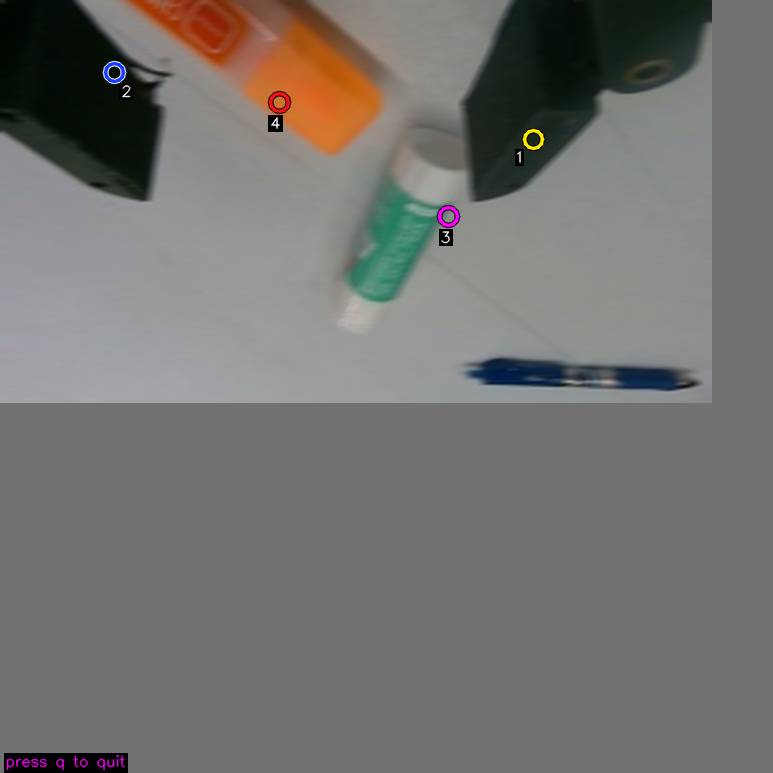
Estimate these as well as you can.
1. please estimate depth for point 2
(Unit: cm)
approximately 8.4 centimeters
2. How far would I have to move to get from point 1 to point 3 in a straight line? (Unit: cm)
approximately 12.1 centimeters
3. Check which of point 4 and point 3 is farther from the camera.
point 3
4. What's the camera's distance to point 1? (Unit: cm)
approximately 7.0 centimeters
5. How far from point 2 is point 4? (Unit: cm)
approximately 5.3 centimeters
